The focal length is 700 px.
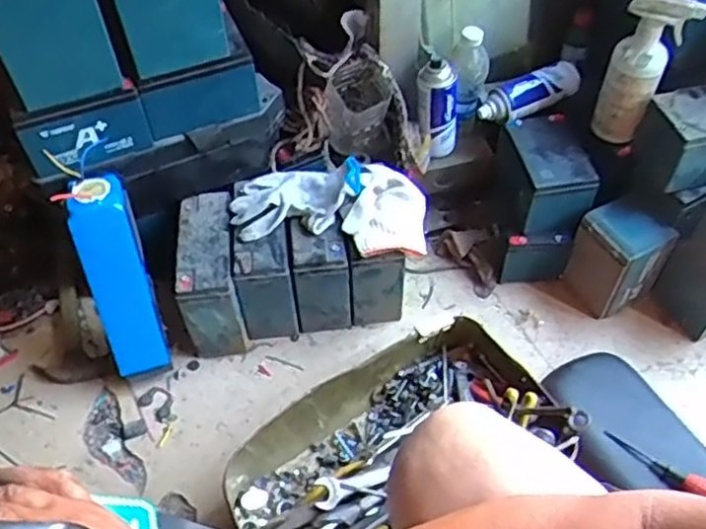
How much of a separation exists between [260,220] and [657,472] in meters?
0.60

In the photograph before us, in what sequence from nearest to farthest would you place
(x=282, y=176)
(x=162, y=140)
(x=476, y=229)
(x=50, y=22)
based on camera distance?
(x=50, y=22)
(x=162, y=140)
(x=282, y=176)
(x=476, y=229)

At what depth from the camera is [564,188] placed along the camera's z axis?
37.66 inches

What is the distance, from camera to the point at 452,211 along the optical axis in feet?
3.75

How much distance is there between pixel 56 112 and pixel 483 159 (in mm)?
613

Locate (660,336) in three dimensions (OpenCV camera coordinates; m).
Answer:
(0.446, 0.104, 1.016)

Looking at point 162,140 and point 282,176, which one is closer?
point 162,140

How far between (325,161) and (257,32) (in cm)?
21.3

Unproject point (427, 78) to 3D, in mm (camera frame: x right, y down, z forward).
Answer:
(107, -268, 1010)

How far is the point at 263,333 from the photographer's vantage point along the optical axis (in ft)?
3.47

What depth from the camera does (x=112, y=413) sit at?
3.268 feet

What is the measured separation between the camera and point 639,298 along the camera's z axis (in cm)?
102.8

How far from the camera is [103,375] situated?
3.350ft

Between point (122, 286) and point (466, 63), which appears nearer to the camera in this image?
point (122, 286)

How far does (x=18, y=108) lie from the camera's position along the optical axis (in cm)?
81.0

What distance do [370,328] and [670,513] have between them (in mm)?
722

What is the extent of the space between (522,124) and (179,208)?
0.51m

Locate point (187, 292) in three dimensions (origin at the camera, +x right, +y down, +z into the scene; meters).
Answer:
(-0.217, 0.037, 0.921)

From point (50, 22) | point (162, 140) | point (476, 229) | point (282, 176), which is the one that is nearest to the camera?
point (50, 22)

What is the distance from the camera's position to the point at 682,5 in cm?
80.5

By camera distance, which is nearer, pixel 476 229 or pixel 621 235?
pixel 621 235

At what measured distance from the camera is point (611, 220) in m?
0.94

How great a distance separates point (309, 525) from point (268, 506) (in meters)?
0.10
